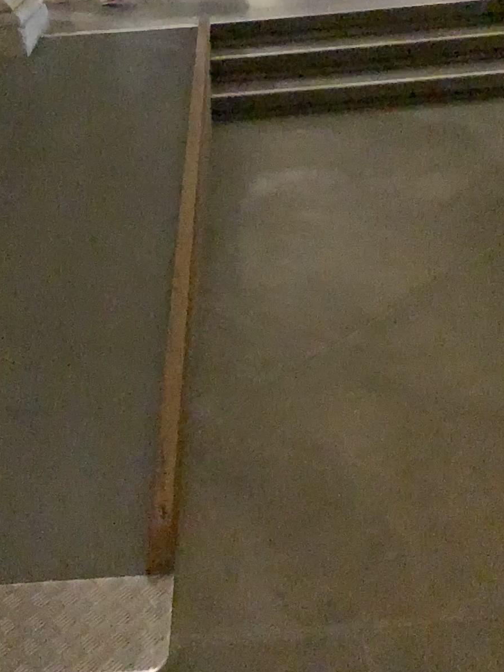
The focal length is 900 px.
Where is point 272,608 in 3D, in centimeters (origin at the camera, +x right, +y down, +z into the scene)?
(4, 58, 194)

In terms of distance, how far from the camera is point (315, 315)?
10.0ft

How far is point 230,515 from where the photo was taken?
7.27 ft

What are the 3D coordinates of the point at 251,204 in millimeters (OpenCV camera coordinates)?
(-1, -579, 3974)

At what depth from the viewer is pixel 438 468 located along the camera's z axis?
90.8 inches

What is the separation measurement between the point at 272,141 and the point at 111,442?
275cm

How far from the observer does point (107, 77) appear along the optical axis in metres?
4.85

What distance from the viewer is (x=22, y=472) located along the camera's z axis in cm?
233

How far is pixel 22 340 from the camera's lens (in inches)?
111

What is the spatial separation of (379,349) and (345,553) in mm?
906

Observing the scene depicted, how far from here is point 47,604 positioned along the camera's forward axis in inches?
77.8

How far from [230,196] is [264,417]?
176 cm

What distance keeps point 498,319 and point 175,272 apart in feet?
3.56

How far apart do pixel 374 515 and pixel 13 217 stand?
6.71ft

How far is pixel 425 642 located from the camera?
183 cm

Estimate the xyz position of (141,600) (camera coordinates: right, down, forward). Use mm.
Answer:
(-240, 571, 1976)

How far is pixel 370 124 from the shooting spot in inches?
194

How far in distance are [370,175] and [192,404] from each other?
6.45 ft
